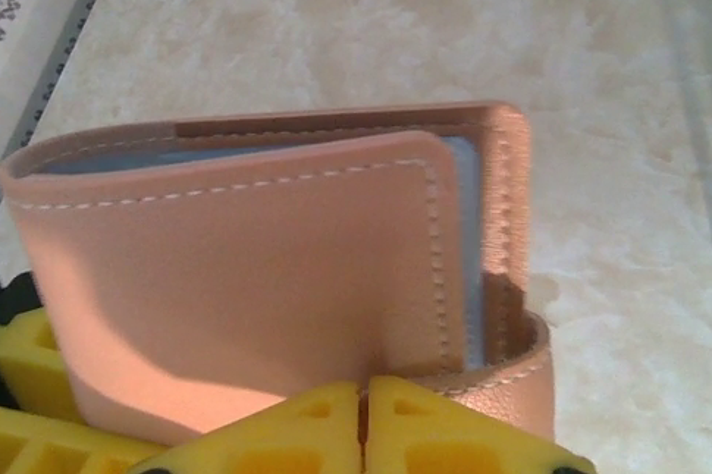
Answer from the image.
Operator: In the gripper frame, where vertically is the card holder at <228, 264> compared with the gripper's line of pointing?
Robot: up 1.1 in
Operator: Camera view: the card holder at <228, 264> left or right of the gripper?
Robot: left
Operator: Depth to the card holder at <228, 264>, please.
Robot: about 3.2 in
